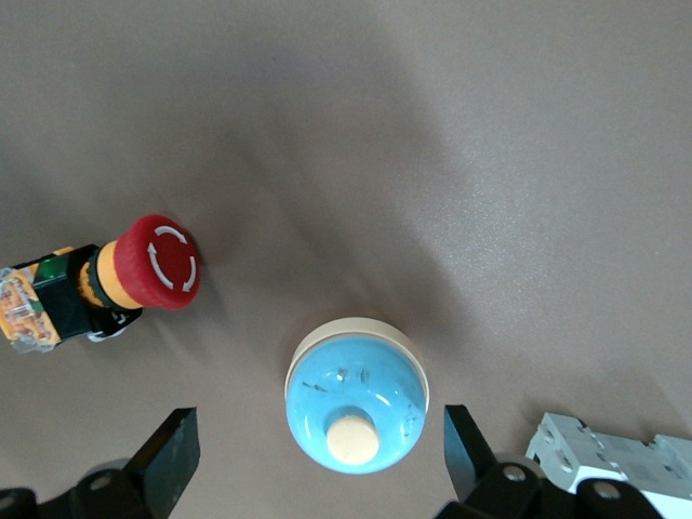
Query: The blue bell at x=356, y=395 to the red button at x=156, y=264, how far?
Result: 89mm.
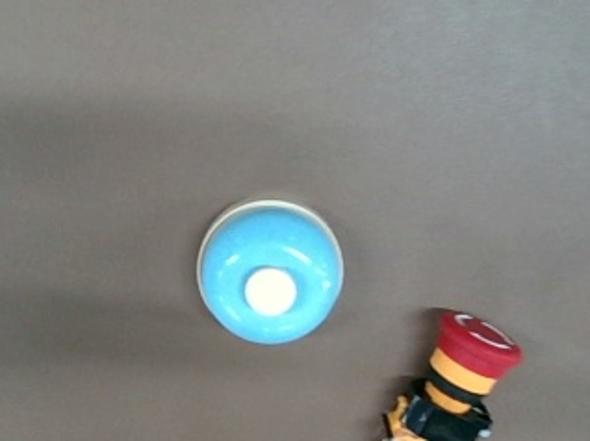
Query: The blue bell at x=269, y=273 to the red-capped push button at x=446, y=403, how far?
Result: 102mm.
